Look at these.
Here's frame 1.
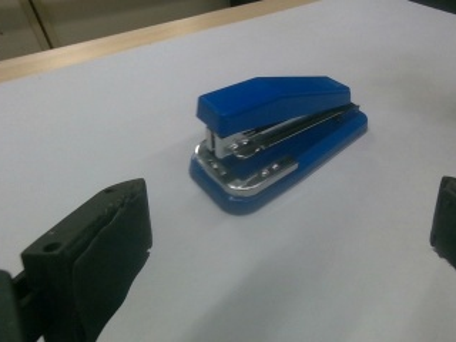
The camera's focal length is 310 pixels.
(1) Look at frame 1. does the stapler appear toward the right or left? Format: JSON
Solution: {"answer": "right"}
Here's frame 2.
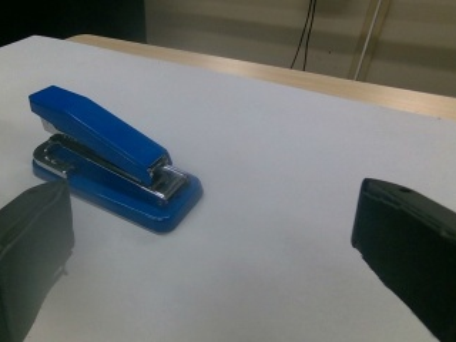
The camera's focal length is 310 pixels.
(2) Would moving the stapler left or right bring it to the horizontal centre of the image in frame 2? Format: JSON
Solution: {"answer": "right"}
